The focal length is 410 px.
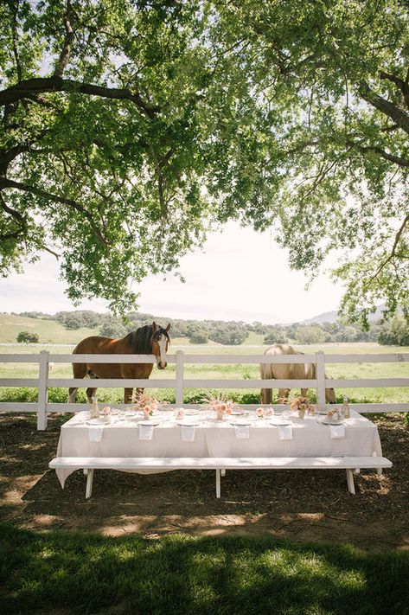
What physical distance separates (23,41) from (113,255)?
5.98m

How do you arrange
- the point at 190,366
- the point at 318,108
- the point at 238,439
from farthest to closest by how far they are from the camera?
1. the point at 190,366
2. the point at 318,108
3. the point at 238,439

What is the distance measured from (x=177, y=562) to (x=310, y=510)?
2.02 metres

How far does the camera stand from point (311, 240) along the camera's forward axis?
1225 centimetres

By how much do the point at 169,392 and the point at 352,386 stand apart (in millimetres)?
10204

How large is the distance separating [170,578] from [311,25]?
8.20m

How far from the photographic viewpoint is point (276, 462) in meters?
5.16

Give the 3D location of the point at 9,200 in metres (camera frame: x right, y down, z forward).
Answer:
(-6.16, -3.40, 12.85)

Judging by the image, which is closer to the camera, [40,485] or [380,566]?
[380,566]

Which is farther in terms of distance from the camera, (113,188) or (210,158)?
(113,188)

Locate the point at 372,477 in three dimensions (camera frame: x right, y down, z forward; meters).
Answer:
(2.46, 2.49, 5.94)

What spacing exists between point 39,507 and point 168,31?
386 inches

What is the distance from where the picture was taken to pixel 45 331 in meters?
48.3

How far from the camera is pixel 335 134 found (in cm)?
732

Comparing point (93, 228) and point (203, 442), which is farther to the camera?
point (93, 228)

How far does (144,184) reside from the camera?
11.2 meters

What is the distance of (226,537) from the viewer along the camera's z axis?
409 centimetres

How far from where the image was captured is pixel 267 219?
29.0ft

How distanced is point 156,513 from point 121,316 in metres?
8.41

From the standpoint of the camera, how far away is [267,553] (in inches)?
147

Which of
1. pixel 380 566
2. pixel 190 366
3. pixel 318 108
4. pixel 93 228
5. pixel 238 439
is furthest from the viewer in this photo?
pixel 190 366

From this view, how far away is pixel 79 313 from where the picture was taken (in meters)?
46.4

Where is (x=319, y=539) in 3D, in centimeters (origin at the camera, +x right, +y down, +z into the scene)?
(118, 238, 416)
